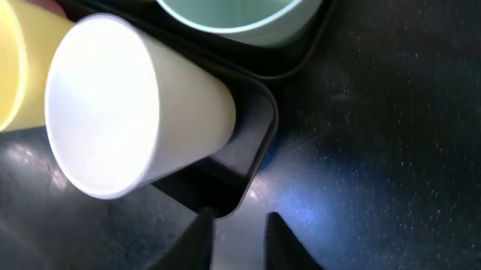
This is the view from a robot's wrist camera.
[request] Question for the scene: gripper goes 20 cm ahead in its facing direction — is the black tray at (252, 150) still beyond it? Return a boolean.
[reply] false
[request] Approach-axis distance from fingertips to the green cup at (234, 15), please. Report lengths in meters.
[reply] 0.121
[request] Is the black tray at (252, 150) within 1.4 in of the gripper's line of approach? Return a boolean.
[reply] true
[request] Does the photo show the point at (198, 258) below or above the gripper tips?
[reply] below
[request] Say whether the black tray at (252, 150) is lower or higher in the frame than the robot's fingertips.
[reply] higher
